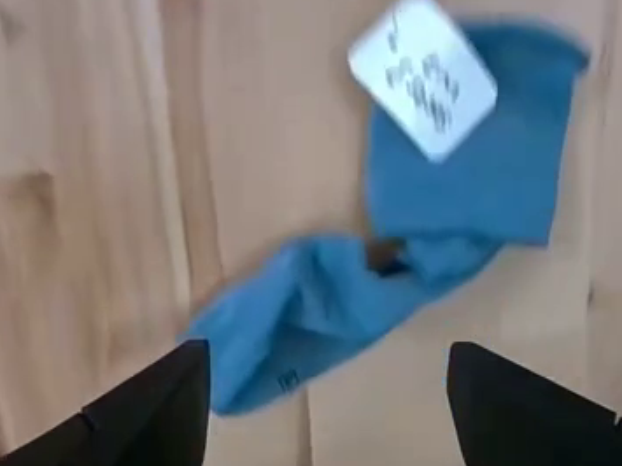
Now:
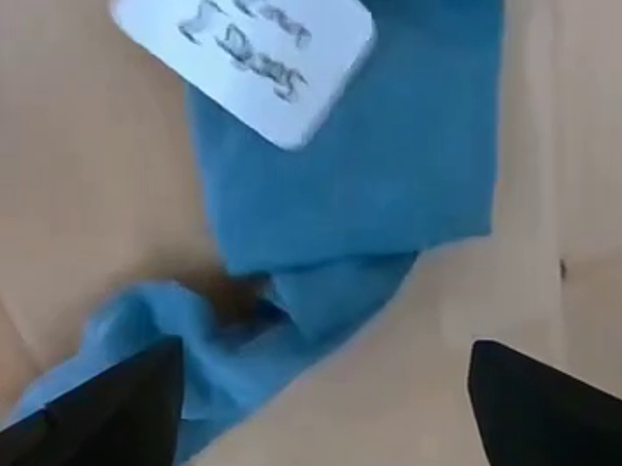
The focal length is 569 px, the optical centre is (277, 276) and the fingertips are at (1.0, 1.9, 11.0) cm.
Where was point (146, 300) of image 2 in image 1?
[315, 245]
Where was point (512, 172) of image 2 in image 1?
[565, 211]
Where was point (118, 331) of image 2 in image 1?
[293, 264]
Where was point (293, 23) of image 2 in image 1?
[451, 83]
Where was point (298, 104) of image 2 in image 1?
[443, 135]
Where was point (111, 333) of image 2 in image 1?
[288, 264]
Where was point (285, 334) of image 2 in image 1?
[410, 279]
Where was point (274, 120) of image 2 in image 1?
[429, 140]
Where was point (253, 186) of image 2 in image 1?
[410, 177]
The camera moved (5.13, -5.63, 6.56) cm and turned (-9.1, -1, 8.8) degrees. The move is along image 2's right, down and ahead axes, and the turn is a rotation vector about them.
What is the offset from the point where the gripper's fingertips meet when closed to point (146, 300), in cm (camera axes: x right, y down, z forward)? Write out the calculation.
Same point in image 1: (315, 245)
Lens distortion: small
Corrected for the turn = (315, 245) rotated by (9.1, 1, -8.8) degrees = (314, 147)
Shift in x = 314 − 146 = 168 px
Pixels from centre = 314 − 277 = 37 px
Depth = (focal length × move right − pixels from centre × move ahead) ÷ shift = (569 × 5.13 − 37 × 6.56) ÷ 168 = (2918.97 − 242.72) ÷ 168 = 2676.25 ÷ 168 = 15.9 cm
Right of the camera = (x − centre x) × depth ÷ focal length = (146 − 277) × 15.9 ÷ 569 = -3.7 cm
Down from the camera = (y − centre y) × depth ÷ focal length = (300 − 276) × 15.9 ÷ 569 = 0.7 cm
From the fingertips = (right, down, depth) − fingertips = (-3.7, 0.7, 15.9) − (1.0, 1.9, 11.0) = (-4.7, -1.2, 4.9) cm
Between the fingers? no
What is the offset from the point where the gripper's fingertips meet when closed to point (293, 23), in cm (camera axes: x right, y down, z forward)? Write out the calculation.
Same point in image 1: (451, 83)
Lens distortion: small
Corrected for the turn = (451, 83) rotated by (9.1, 1, -8.8) degrees = (434, -54)
Shift in x = 434 − 293 = 141 px
Pixels from centre = 434 − 277 = 157 px
Depth = (focal length × move right − pixels from centre × move ahead) ÷ shift = (569 × 5.13 − 157 × 6.56) ÷ 141 = (2918.97 − 1029.92) ÷ 141 = 1889.05 ÷ 141 = 13.4 cm
Right of the camera = (x − centre x) × depth ÷ focal length = (293 − 277) × 13.4 ÷ 569 = 0.4 cm
Down from the camera = (y − centre y) × depth ÷ focal length = (23 − 276) × 13.4 ÷ 569 = -6.0 cm
From the fingertips = (right, down, depth) − fingertips = (0.4, -6.0, 13.4) − (1.0, 1.9, 11.0) = (-0.6, -7.9, 2.4) cm
Between the fingers? no
